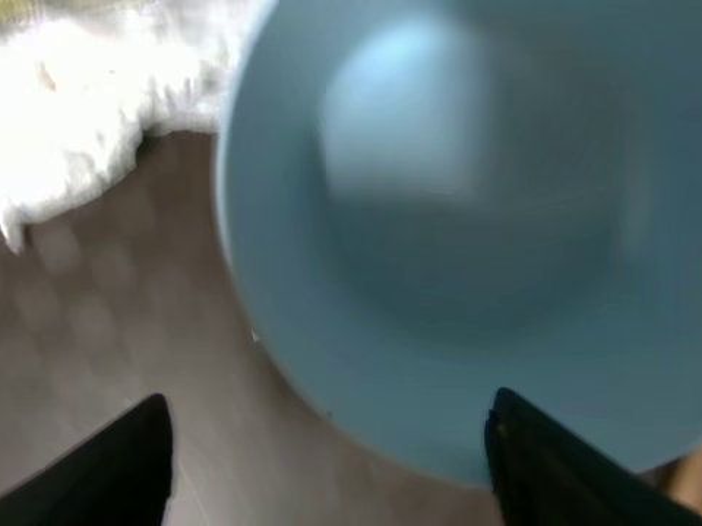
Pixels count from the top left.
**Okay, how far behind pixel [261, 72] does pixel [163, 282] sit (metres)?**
About 0.04 m

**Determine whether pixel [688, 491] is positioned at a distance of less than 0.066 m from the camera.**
No

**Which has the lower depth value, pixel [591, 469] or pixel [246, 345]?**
Pixel [591, 469]

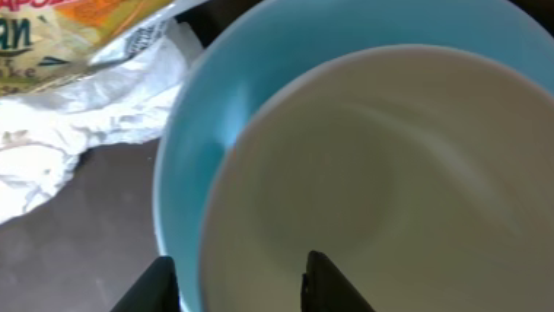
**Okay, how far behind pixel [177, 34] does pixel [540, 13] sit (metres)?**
About 0.04 m

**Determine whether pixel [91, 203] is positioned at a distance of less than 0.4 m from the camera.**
Yes

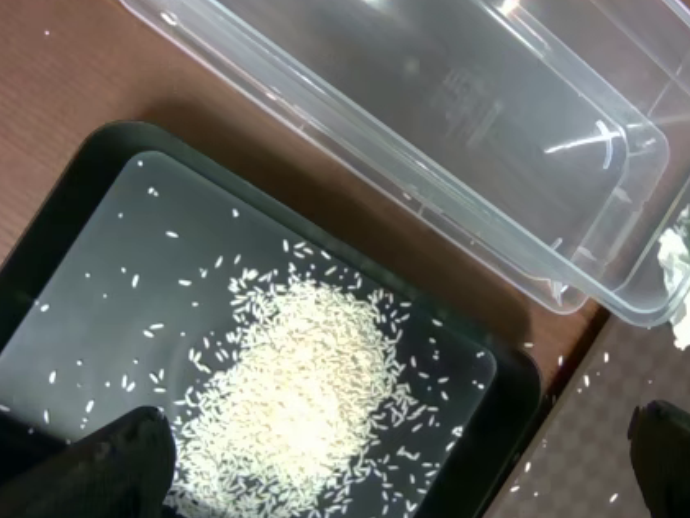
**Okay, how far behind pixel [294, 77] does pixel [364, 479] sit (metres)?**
About 0.11 m

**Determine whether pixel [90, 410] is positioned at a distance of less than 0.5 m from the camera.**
Yes

